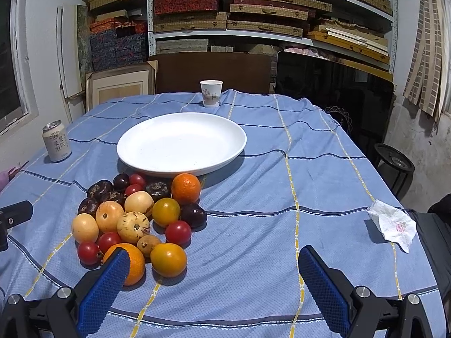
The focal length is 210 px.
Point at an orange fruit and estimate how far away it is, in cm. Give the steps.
Position in the image: (186, 185)
Opposite edges: (171, 188), (200, 188)
Size in the image = 200 − 171 = 29 px
Real size ≈ 4.0 cm
Distance from the camera = focal length × real size ÷ size in the image = 210 × 4.0 ÷ 29 = 29.0 cm
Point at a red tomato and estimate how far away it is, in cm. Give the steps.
Position in the image: (179, 231)
Opposite edges: (165, 229), (191, 235)
Size in the image = √((191 − 165)² + (235 − 229)²) = 27 px
Real size ≈ 3.1 cm
Distance from the camera = focal length × real size ÷ size in the image = 210 × 3.1 ÷ 27 = 24.1 cm
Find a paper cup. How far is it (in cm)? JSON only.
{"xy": [211, 88], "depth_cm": 60.2}
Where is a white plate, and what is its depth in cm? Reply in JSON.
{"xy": [167, 145], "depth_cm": 42.4}
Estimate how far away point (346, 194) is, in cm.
31.1
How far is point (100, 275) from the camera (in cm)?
7.7
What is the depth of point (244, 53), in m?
1.220
